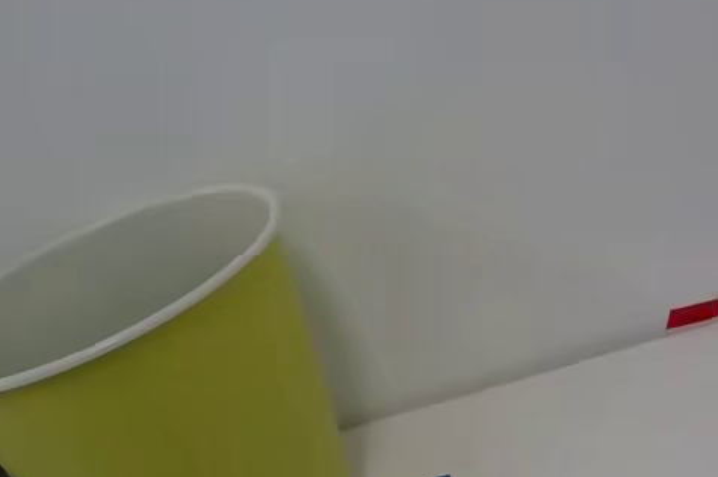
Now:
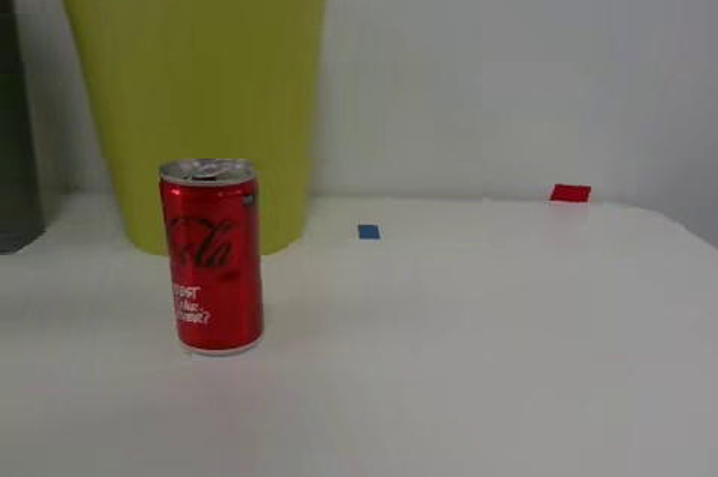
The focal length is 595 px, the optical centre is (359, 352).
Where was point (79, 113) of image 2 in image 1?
hidden
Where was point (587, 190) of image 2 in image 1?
[715, 304]
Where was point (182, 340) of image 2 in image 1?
out of view
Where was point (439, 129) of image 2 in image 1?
[496, 307]
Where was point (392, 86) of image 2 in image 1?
[420, 284]
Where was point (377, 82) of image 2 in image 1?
[400, 286]
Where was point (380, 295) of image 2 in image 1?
out of view
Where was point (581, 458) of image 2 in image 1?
out of view
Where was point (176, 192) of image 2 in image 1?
out of view
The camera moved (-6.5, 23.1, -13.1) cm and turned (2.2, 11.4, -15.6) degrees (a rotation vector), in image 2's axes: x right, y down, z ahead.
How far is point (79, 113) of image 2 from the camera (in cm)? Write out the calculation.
Match in image 1: hidden, so can't triangulate
Depth by eye ≈ 56.1 cm
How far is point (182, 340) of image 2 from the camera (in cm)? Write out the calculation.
Match in image 1: out of view, so can't triangulate
Depth by eye ≈ 35.6 cm
